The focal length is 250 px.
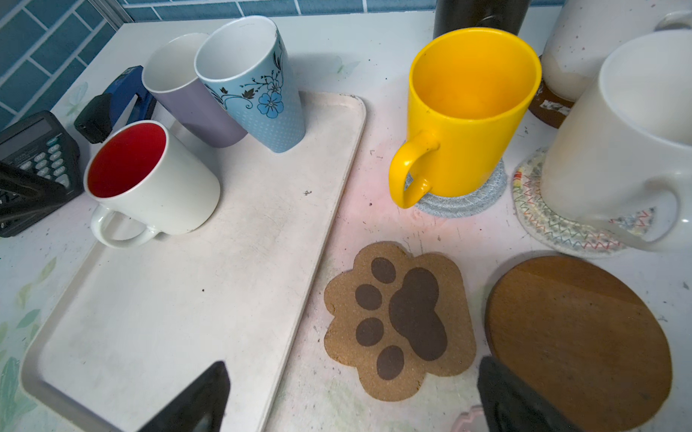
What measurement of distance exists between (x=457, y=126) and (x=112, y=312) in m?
0.366

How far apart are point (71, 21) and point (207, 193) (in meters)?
0.584

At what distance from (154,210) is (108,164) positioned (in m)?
0.068

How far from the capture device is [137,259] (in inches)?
11.41

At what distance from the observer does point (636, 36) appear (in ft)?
0.615

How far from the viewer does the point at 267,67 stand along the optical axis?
224 mm

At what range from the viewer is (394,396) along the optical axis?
18.4 cm

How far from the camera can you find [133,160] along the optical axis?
27.0cm

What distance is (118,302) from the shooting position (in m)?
0.272

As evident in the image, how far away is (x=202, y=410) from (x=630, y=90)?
0.934 feet

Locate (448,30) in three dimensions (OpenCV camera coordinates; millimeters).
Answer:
(96, -162, 242)

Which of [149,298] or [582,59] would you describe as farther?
[149,298]

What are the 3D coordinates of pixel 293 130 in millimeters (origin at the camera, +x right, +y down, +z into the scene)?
(-58, -90, 292)

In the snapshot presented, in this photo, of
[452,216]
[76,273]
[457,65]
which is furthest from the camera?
[76,273]

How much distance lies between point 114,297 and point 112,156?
0.141 m

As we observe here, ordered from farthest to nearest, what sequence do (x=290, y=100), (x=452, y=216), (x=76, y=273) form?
(x=76, y=273), (x=290, y=100), (x=452, y=216)

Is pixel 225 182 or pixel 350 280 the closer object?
pixel 350 280

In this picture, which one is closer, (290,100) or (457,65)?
(457,65)

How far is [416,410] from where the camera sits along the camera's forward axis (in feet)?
0.602

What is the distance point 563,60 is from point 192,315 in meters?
0.413

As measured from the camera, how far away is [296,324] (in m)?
0.216

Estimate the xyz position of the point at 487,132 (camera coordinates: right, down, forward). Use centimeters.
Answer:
(8.9, -4.9, 16.0)

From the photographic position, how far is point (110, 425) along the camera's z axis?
0.223m
